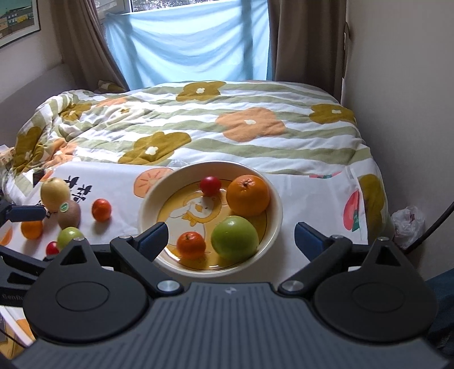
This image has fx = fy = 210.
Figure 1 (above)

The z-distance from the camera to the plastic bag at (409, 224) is 20.5in.
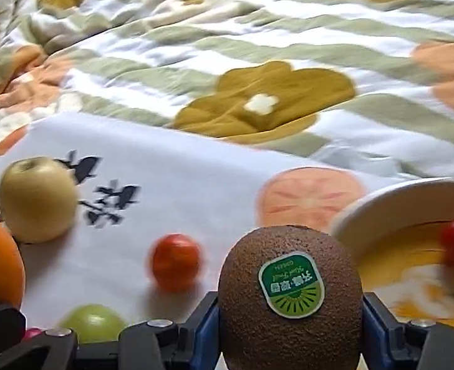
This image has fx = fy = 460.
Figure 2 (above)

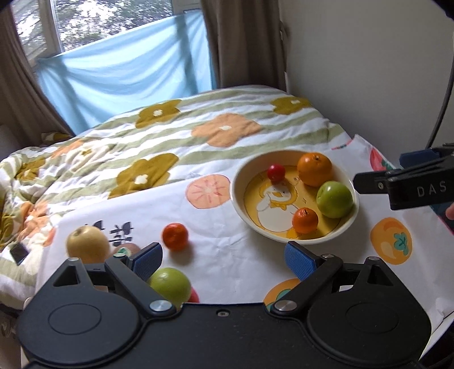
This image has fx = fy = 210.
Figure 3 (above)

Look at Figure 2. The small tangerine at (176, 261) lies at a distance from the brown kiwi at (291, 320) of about 7.8in.
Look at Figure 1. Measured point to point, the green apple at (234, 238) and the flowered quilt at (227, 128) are 26.1in apart.
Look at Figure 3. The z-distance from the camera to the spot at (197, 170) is 27.3in.
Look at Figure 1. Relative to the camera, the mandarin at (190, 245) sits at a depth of 9.6in.
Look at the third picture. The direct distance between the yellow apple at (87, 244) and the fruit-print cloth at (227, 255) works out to 7.9in.
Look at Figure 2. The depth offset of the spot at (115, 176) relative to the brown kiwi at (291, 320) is 12.0in.
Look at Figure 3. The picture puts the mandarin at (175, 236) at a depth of 11.0in.
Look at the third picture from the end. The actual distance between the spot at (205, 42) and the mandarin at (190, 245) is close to 59.9in.
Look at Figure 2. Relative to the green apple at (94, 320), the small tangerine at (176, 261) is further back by 1.7in.
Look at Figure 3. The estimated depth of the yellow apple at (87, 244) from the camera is 9.9in.
